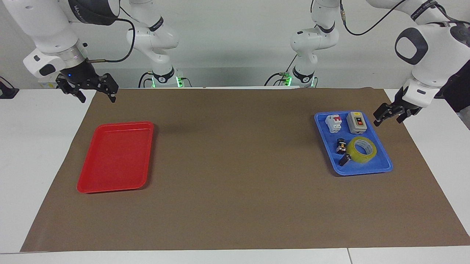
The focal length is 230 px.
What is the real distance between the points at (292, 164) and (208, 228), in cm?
43.7
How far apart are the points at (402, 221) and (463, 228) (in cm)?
22.7
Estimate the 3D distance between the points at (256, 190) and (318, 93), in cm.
66.5
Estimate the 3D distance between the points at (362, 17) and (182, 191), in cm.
167.9
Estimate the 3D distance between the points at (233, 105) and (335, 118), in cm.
50.0
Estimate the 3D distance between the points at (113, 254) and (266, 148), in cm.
70.3
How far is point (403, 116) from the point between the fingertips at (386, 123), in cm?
5.4
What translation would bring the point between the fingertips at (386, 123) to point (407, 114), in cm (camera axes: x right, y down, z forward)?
3.1, -2.7, -5.6
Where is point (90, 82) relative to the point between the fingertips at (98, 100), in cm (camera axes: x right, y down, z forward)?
2.6, -3.9, -8.2
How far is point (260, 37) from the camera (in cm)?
168.7
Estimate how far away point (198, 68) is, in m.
1.89
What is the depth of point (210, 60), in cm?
183.2
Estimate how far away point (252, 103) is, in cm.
118.8
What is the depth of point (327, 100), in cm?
120.2
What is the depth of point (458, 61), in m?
0.55
